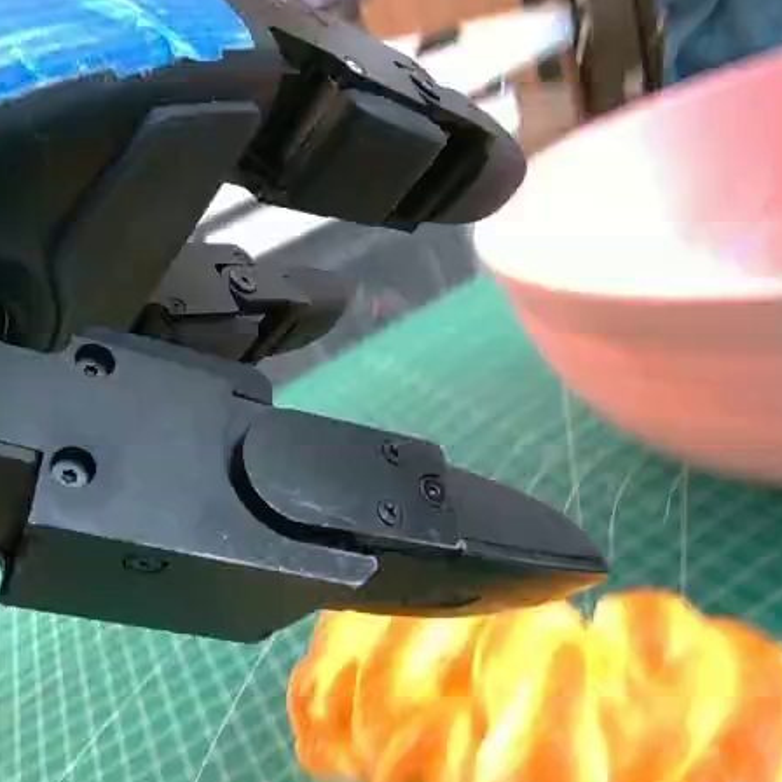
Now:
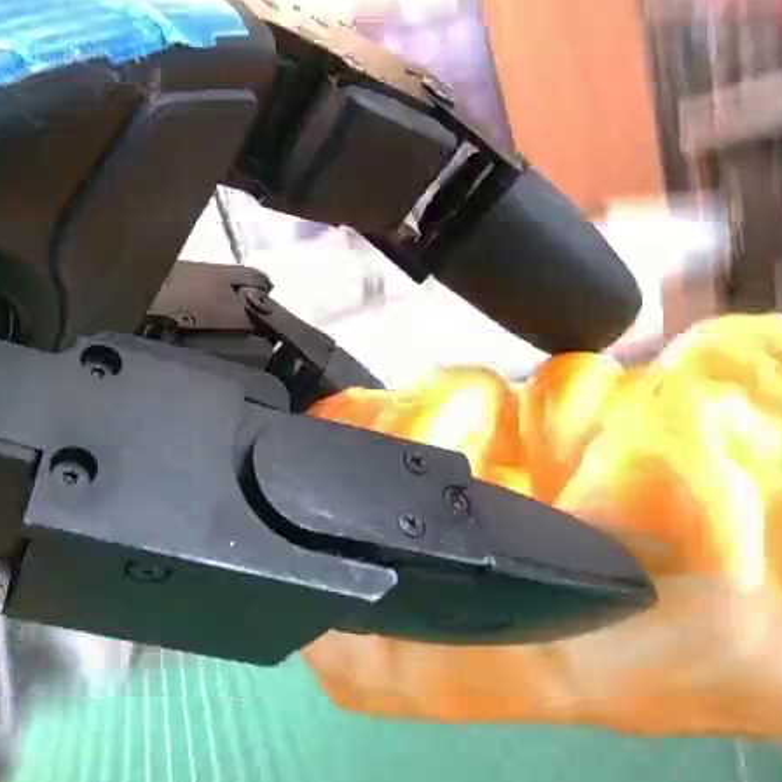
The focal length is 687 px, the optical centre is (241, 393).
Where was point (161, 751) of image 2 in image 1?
hidden
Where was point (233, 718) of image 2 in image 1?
hidden
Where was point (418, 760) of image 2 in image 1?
hidden
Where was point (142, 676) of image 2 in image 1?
hidden
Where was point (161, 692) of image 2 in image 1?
hidden
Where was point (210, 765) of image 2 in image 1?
hidden
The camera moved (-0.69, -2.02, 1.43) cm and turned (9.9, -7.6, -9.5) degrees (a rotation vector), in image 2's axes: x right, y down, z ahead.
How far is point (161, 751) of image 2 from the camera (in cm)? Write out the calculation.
Match in image 1: hidden, so can't triangulate
Depth by eye ≈ 28.7 cm
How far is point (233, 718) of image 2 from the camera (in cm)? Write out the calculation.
Match in image 1: hidden, so can't triangulate
Depth by eye ≈ 29.5 cm
